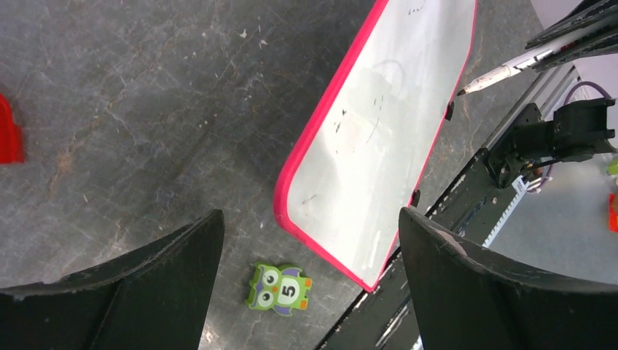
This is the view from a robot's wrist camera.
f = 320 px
(1) What's the spacing between the jaw tips and the marker near (528,60)? I need it in centimeters. Digits only.
Solution: 17.5
